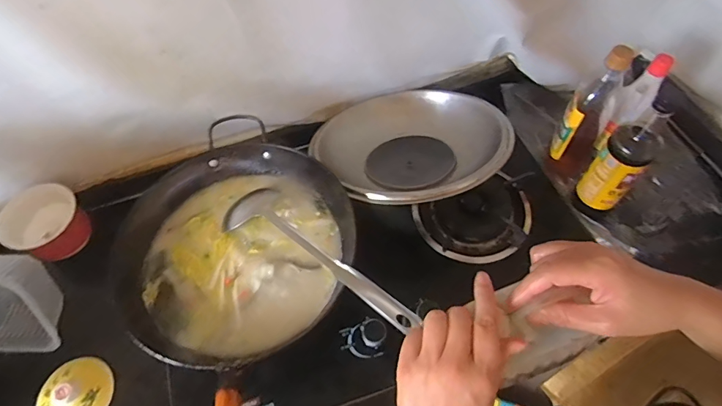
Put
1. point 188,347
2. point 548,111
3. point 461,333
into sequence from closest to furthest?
point 461,333, point 188,347, point 548,111

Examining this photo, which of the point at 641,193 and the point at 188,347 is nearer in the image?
the point at 188,347

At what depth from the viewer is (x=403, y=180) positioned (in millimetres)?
801

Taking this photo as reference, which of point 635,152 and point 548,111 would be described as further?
point 548,111

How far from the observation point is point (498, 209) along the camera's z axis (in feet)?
2.580

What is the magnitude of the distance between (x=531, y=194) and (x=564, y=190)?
61mm

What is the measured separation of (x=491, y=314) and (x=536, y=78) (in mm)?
699

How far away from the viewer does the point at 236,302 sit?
0.623m

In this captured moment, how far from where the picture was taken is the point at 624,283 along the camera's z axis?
1.057 ft

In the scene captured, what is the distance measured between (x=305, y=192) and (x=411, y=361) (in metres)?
0.421

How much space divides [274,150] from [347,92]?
23.1 cm

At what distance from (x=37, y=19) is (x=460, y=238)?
699 mm

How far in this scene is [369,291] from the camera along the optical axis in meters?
0.557

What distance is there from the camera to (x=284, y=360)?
69.8 cm

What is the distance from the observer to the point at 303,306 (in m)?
0.618

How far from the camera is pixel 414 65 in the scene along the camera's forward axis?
2.813ft

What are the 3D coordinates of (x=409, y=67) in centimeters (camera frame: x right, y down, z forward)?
(9.5, -26.4, 86.1)

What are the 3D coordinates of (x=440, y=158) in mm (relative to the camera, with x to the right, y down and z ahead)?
(146, -82, 811)

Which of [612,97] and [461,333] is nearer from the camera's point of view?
[461,333]

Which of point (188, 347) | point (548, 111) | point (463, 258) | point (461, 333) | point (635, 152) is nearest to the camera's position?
point (461, 333)

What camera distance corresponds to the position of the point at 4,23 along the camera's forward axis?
565 millimetres

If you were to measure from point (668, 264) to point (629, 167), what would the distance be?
0.759ft

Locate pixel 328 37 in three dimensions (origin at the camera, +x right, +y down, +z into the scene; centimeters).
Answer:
(-5.6, -28.5, 75.6)
